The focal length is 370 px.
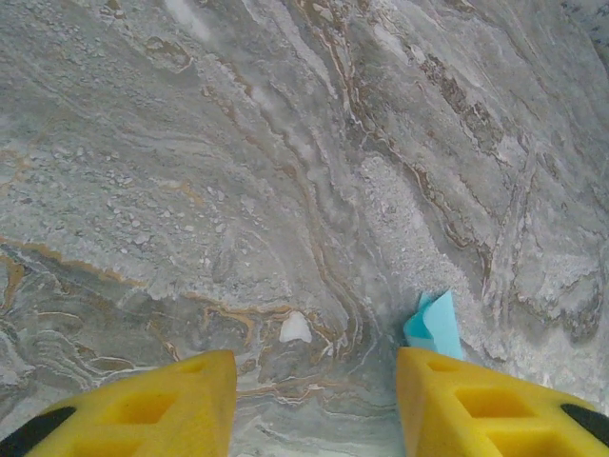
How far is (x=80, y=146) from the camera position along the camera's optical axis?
0.529 feet

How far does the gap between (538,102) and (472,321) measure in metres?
0.269

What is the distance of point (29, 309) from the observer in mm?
146

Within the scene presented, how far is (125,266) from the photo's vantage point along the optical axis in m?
0.167

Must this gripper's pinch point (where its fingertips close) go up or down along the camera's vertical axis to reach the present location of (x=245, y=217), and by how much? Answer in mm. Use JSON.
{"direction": "up", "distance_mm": 41}

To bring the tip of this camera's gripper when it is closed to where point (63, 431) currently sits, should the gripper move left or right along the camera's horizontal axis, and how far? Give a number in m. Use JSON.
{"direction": "left", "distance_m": 0.040}

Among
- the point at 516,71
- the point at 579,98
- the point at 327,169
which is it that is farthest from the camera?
the point at 579,98

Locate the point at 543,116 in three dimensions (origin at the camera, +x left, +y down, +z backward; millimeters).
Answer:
(-264, -127, -416)

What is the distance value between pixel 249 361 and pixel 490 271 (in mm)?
236

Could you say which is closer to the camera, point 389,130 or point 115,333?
point 115,333

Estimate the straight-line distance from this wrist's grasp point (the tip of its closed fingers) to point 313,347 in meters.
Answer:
0.131

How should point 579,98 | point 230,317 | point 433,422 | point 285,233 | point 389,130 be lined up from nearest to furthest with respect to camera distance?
1. point 433,422
2. point 230,317
3. point 285,233
4. point 389,130
5. point 579,98

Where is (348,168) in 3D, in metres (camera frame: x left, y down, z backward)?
(-0.026, -0.040, -0.247)

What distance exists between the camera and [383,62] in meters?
0.274

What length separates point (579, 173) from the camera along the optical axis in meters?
0.459

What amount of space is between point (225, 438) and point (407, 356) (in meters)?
0.046

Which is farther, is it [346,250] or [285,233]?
[346,250]

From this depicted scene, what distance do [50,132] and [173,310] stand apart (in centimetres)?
9.3

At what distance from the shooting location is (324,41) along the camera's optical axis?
0.803ft

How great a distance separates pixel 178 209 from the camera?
182 mm

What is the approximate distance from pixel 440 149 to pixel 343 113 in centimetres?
10.1

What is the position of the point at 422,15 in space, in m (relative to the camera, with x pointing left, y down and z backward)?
(-0.094, -0.177, -0.306)

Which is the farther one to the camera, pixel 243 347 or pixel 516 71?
pixel 516 71

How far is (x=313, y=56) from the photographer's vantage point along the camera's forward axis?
23.8 cm

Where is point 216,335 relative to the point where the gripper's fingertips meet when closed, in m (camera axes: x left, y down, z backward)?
(0.048, 0.019, -0.095)

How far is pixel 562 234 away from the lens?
41.7 cm

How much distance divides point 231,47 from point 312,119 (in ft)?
0.204
